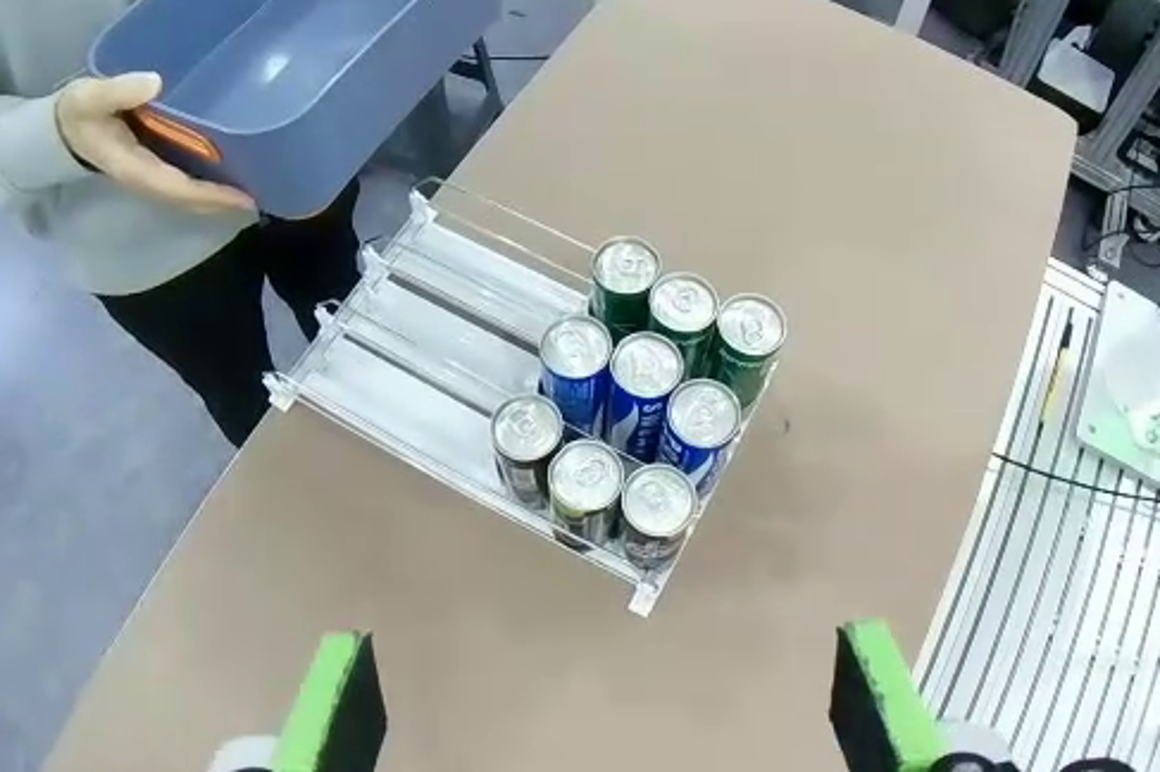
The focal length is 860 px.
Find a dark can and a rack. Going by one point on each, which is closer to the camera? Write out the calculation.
Dark can: at (527, 422), depth ≈ 60.1 cm
Rack: at (410, 363), depth ≈ 74.9 cm
Compare the depths: 60.1 < 74.9
Closer to the camera: dark can
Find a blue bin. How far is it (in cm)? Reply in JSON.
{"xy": [301, 34], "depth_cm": 60.2}
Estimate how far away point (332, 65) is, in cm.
58.8
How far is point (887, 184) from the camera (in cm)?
86.7
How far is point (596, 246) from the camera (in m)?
0.82
